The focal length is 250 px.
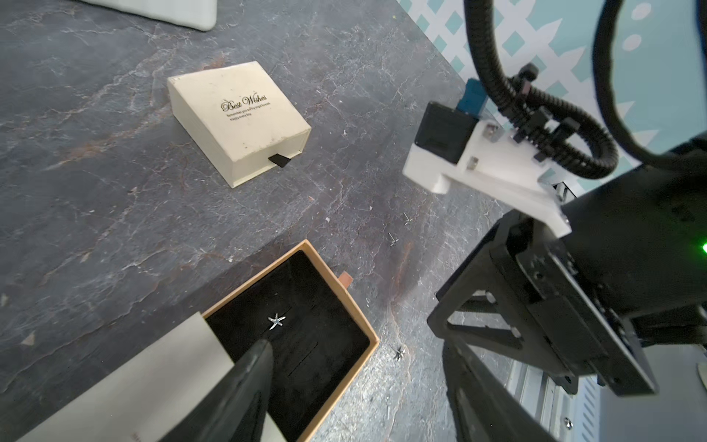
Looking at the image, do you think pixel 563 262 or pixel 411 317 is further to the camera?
pixel 411 317

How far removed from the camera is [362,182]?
27.5 centimetres

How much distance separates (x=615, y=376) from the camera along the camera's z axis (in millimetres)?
106

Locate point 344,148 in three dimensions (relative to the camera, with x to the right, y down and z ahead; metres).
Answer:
(-0.013, -0.071, 0.285)

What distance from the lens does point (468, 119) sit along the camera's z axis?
13.7 centimetres

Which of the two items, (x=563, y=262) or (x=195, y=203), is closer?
(x=563, y=262)

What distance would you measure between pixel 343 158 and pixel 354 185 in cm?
3.3

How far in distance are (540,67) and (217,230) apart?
1.996 feet

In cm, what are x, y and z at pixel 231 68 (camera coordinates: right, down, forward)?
(-10.7, -11.7, 21.1)

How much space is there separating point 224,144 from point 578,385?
446 millimetres

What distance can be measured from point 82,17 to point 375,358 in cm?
36.2

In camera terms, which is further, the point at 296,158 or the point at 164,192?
the point at 296,158

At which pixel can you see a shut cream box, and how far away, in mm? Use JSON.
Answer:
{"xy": [236, 122], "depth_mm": 192}

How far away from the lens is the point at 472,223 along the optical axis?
1.102ft

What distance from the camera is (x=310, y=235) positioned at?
0.221 m

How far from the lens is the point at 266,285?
0.558 feet

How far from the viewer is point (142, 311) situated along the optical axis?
0.493ft

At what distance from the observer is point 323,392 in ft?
0.516
